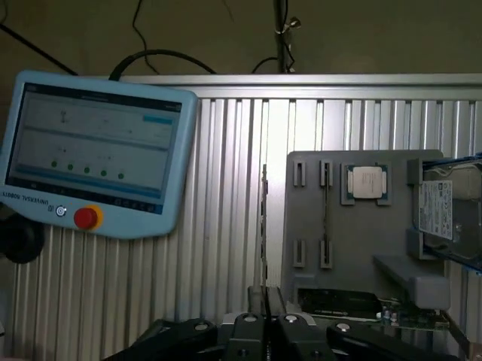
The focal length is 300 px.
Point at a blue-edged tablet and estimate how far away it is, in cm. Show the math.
Pixel: (96, 150)
Opposite edges: (83, 229), (107, 80)
Span in pixels = √((107 - 83)² + (229 - 80)²) = 151 px
Physical span ≈ 22.1 cm
Depth = focal length · physical span / span in pixels = 300 · 22.1 / 151 = 43.9 cm
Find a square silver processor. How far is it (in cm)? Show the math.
Pixel: (367, 180)
Opposite edges: (347, 182), (386, 182)
Span in pixels = 386 - 347 = 39 px
Physical span ≈ 5.1 cm
Depth = focal length · physical span / span in pixels = 300 · 5.1 / 39 = 39.2 cm
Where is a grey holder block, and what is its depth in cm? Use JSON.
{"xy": [427, 287], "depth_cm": 27.2}
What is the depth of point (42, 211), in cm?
43.8
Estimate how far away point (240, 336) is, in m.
0.096
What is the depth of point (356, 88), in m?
0.430
